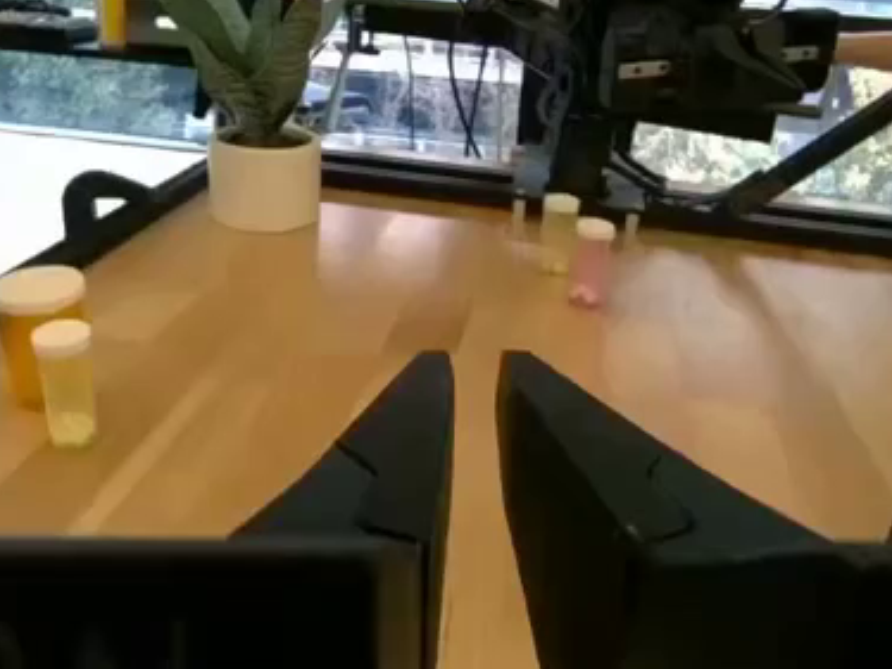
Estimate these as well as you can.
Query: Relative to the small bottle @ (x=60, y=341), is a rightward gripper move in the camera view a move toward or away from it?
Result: away from
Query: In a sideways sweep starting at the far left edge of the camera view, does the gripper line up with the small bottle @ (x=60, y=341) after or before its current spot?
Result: before
